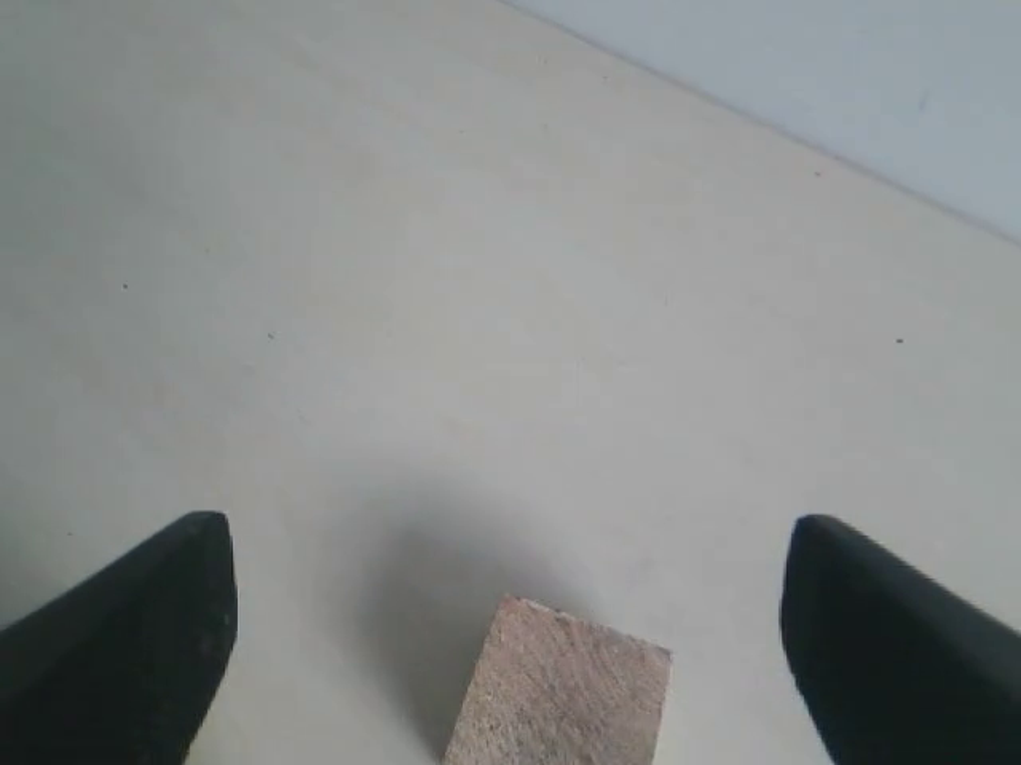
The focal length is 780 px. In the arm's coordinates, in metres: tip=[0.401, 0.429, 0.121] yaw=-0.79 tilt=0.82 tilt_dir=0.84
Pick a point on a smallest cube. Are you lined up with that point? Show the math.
Smallest cube: pixel (565, 692)
Going straight down, the gripper lands at: (530, 645)
Gap right in the image ≈ 0.009 m
Gap up in the image ≈ -0.011 m
Image right, in the arm's axes = (cos(yaw), sin(yaw)) = (cos(-0.79), sin(-0.79)) = (0.704, -0.710)
Image up, in the arm's axes = (-sin(yaw), cos(yaw)) = (0.710, 0.704)
Move = gap right * image right + gap up * image up = 0.009 * (0.704, -0.710) + (-0.011) * (0.710, 0.704) = (-0.001, -0.014) m
Target = tip + move = (0.401, 0.429) + (-0.001, -0.014) = (0.400, 0.415) m
Length of the move = sqrt((-0.001)^2 + (-0.014)^2) = 0.014 m
Lined up (within 0.02 m)? 0.014 < 0.02, so yes
